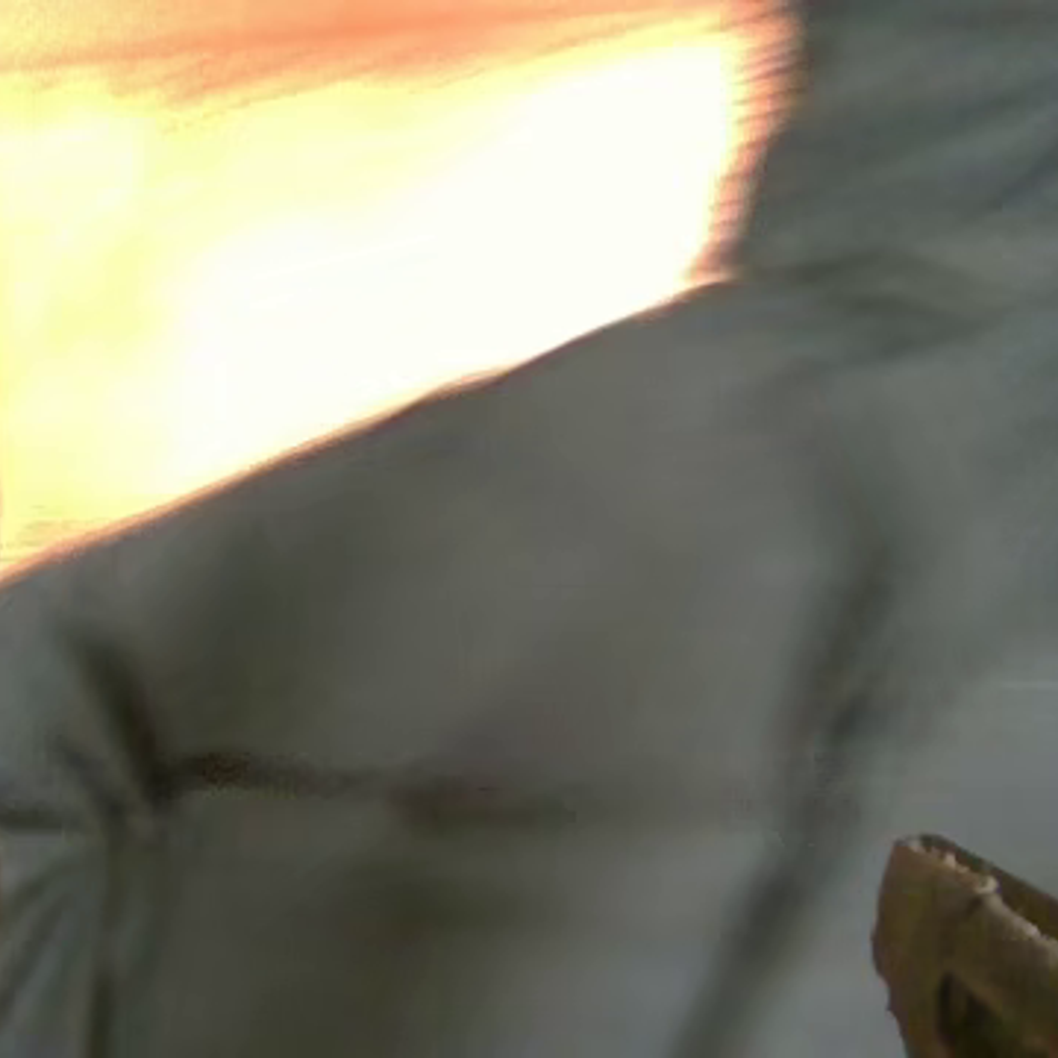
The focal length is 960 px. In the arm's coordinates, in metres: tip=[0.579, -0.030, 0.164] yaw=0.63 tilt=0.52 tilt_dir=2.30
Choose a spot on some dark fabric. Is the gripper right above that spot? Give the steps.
Dark fabric: pixel (448, 747)
Where the gripper would land: (473, 691)
Error right in the picture ≈ -0.008 m
Error up in the picture ≈ -0.016 m
Picture right, in the arm's axes = (cos(yaw), sin(yaw)) = (cos(0.63), sin(0.63)) = (0.808, 0.589)
Picture up, in the arm's axes = (-sin(yaw), cos(yaw)) = (-0.589, 0.808)
Move = error right · picture right + error up · picture up = -0.008 · (0.808, 0.589) + (-0.016) · (-0.589, 0.808) = (0.003, -0.018) m
Target = tip + move = (0.579, -0.030) + (0.003, -0.018) = (0.582, -0.048) m
Length of the move = √(0.003² + (-0.018)²) = 0.018 m
Lined up (within 0.02 m)? 0.018 < 0.02, so yes
